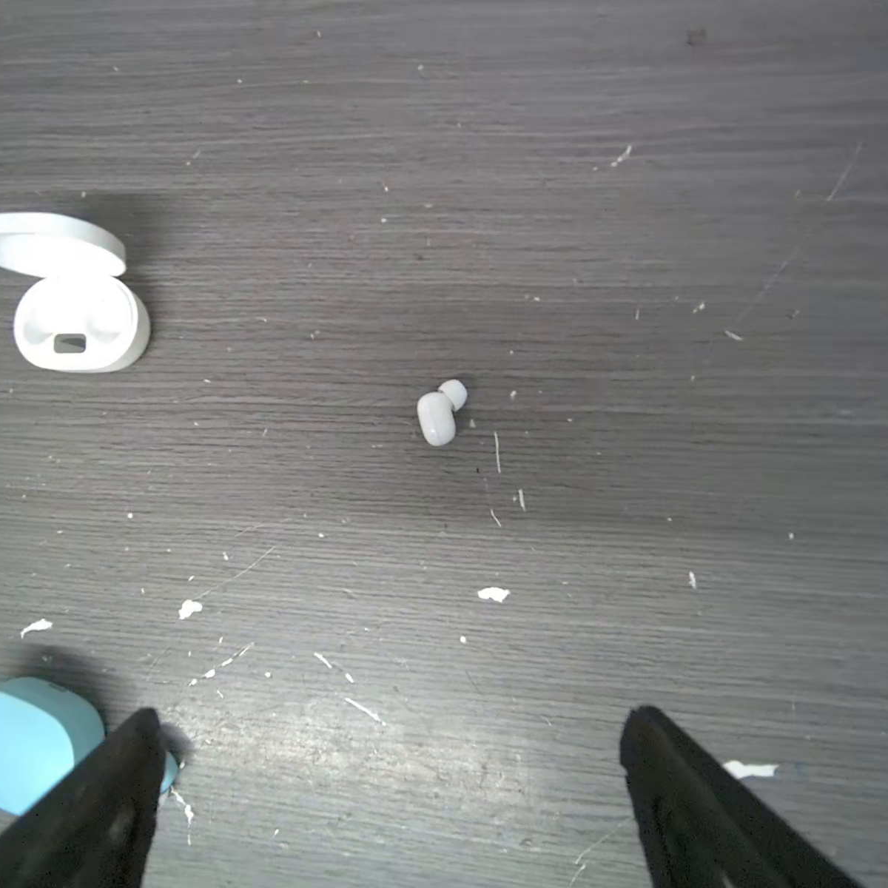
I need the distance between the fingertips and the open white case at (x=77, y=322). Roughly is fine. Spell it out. twenty-two centimetres
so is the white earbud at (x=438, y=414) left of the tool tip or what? no
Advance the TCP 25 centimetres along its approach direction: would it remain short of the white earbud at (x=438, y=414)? no
